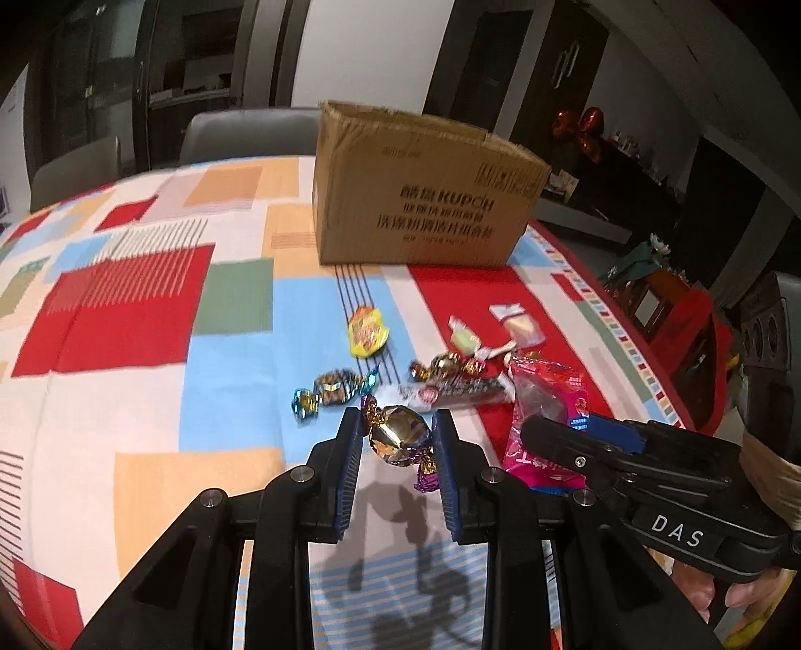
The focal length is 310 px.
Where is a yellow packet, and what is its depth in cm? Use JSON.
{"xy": [368, 331], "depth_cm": 23.3}
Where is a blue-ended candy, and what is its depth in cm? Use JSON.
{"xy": [332, 394], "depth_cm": 19.4}
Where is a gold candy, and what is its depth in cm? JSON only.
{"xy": [399, 436], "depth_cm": 11.7}
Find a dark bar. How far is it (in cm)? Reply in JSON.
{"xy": [456, 394], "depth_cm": 21.2}
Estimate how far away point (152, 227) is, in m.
0.301
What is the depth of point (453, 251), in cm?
33.1
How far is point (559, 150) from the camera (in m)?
2.063
